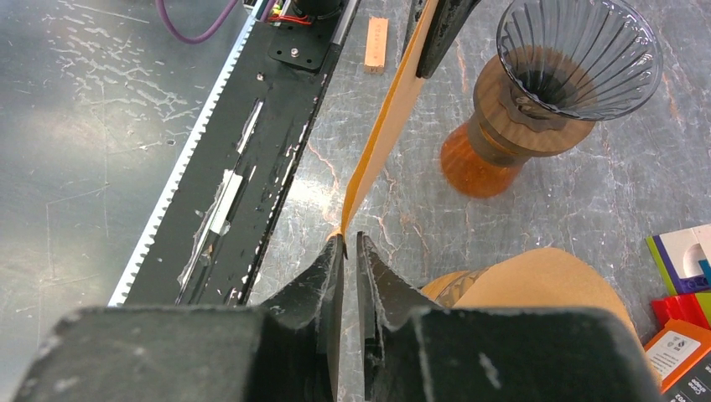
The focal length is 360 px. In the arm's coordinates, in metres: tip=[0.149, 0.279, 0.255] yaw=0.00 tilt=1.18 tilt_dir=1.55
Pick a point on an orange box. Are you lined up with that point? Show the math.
Orange box: at (677, 349)
Where the gripper would land if lowered straight down: (343, 284)
Error right in the picture ~ 0.299 m
Error up in the picture ~ -0.062 m
Picture right, in the arm's axes = (cos(yaw), sin(yaw)) = (cos(0.00), sin(0.00)) = (1.000, 0.000)
Picture up, in the arm's axes = (-sin(yaw), cos(yaw)) = (0.000, 1.000)
Move = error right * picture right + error up * picture up = 0.299 * (1.000, 0.000) + (-0.062) * (0.000, 1.000) = (0.299, -0.062) m
Goal = tip + move = (0.149, 0.279) + (0.299, -0.062) = (0.448, 0.217) m
Length of the move = sqrt(0.299**2 + (-0.062)**2) = 0.305 m
Lined up (within 0.02 m)? 0.305 >= 0.02, so no
